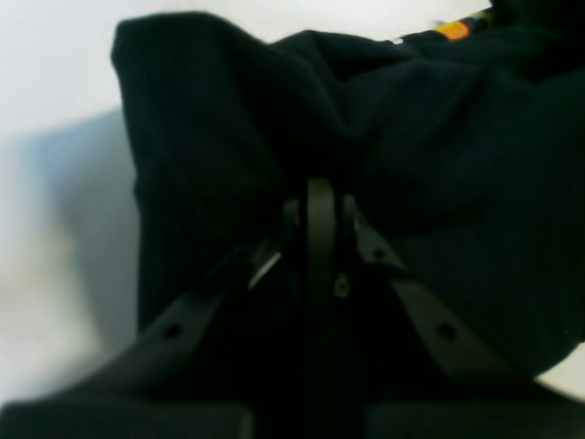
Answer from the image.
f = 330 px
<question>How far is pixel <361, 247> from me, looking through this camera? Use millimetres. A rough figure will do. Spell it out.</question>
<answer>Eighty-eight millimetres.</answer>
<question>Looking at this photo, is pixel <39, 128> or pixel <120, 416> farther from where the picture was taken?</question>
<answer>Pixel <39, 128>.</answer>
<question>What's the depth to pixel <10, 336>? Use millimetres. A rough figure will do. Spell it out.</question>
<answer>Ninety-one millimetres.</answer>
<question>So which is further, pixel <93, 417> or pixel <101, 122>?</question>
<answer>Pixel <101, 122>.</answer>
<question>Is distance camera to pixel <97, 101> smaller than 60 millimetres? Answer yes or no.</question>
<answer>No.</answer>
